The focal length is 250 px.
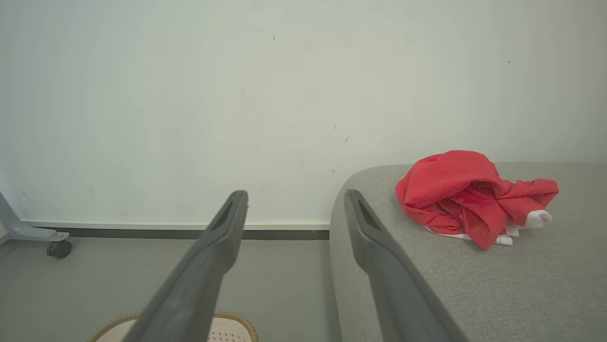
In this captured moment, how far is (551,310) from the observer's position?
0.201 metres

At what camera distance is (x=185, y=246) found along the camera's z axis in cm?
78.3

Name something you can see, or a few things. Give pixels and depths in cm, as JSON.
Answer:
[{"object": "garment", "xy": [464, 193], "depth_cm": 30.5}]

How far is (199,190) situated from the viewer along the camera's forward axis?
74.0 cm

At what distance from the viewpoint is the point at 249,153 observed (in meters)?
0.688

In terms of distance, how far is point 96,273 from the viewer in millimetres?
682

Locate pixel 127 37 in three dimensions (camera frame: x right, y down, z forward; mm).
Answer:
(-414, -316, 578)

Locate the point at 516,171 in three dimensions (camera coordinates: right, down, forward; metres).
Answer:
(0.430, 0.000, 0.471)

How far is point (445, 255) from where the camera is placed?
282mm

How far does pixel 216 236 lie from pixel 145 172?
770 millimetres

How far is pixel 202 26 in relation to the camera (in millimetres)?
567

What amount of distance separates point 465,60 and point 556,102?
28.2 cm

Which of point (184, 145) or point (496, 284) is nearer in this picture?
point (496, 284)

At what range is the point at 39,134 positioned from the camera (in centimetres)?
67.6

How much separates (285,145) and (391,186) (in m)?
0.330

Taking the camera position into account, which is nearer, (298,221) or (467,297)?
(467,297)

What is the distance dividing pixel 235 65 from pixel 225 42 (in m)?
0.053

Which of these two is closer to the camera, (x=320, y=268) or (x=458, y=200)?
(x=458, y=200)
